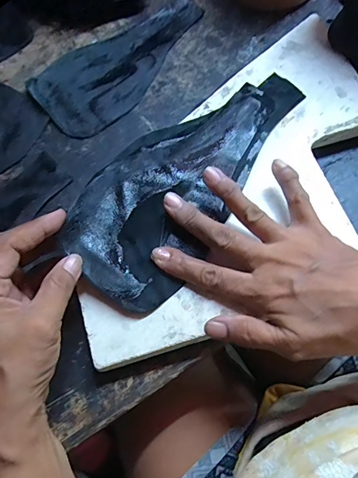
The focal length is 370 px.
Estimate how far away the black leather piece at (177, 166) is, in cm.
30.8
